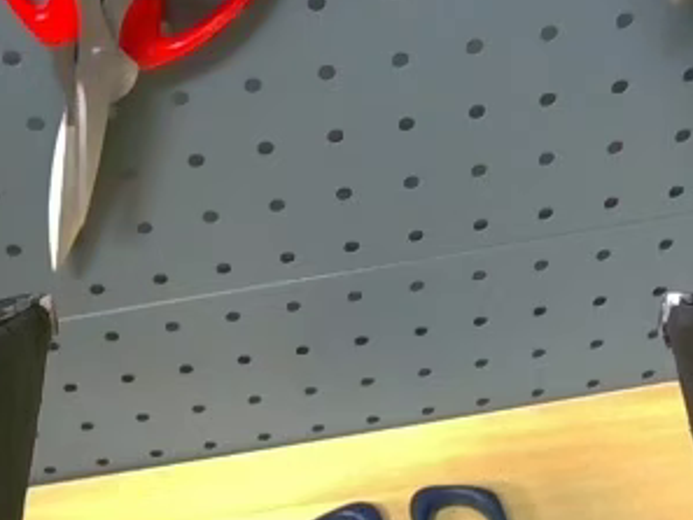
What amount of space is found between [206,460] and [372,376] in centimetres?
8.8

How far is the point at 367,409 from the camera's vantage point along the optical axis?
41.1 centimetres

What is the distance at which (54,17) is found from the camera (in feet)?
0.862

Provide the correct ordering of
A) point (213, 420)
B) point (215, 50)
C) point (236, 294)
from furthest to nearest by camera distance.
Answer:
point (213, 420), point (236, 294), point (215, 50)

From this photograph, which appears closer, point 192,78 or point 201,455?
point 192,78

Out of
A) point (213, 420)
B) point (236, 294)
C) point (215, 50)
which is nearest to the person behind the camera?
point (215, 50)

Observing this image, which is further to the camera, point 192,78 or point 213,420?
point 213,420

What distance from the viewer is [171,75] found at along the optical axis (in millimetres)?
294

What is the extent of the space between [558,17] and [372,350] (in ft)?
0.515

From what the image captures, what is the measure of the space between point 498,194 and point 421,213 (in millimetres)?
29

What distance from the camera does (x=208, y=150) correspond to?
12.38 inches

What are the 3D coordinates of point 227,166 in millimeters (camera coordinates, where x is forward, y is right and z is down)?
(320, -42, -33)

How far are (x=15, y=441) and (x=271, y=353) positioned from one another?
0.293 metres

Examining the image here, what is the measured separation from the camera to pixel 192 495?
40.2 cm

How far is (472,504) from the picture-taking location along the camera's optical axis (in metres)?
0.376

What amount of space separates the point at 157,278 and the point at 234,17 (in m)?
0.112

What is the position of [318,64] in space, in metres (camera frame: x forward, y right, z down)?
(0.299, -0.010, -0.064)

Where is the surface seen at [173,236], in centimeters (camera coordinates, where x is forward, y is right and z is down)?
(33.7, -6.4, -0.9)

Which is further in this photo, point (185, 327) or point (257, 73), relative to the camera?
point (185, 327)

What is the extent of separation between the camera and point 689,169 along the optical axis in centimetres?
34.5

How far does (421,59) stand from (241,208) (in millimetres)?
83

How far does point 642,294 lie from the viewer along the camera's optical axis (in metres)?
0.383

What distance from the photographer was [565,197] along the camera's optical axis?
1.138 feet
